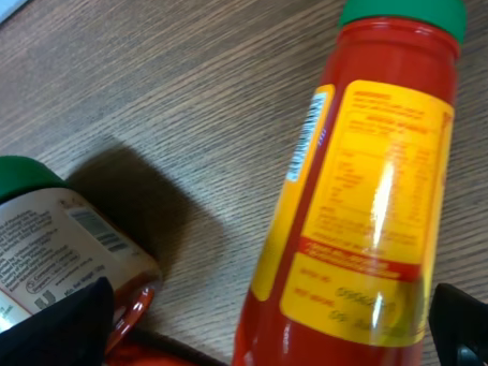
Operator: What's the horizontal offset of the jar at 28,244 from the tool tip in this view, in inches? Answer in JSON. Count right as positive.
Robot: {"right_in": -3.5}
Operator: Forward gap along the approach axis between gripper tips and the green cap at 418,0, in inches? Answer in JSON.
Robot: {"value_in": 1.8}
Operator: Is moving up or moving down in the wrist cam view what aims the gripper at the green cap at 418,0? Answer in JSON.
Robot: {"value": "up"}
Operator: From the jaws, how far left or right is the bottle at 335,311, in inches? Answer in JSON. Use signs: + is right.
Robot: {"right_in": 0.7}
Operator: From where this photo was taken, how far away is the jar at 28,244, in inches? Answer in JSON.
Robot: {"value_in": 5.0}
